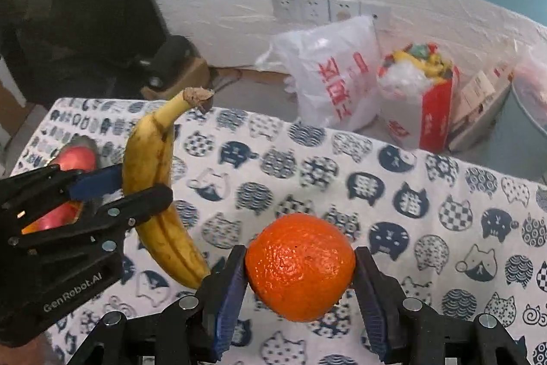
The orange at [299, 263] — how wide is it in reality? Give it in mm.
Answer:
42 mm
